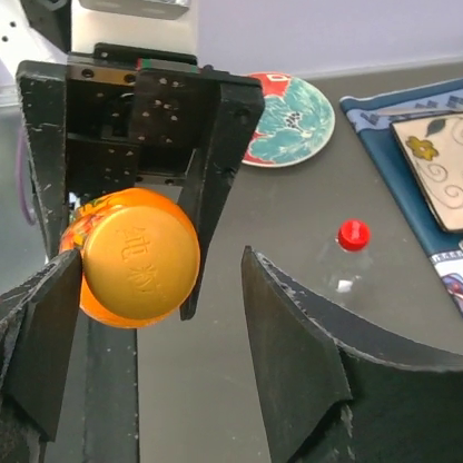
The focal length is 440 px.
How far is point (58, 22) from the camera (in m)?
0.291
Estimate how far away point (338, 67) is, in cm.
84.5
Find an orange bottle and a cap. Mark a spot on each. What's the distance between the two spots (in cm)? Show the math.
Orange bottle: pixel (135, 237), depth: about 14.3 cm
Cap: pixel (355, 235), depth: about 43.3 cm
Difference across the image: about 19.5 cm
Depth difference = 43.3 - 14.3 = 29.0 cm
Distance = sqrt(difference across the image^2 + depth difference^2) = sqrt(19.5^2 + 29.0^2) = 34.9 cm
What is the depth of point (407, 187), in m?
0.639
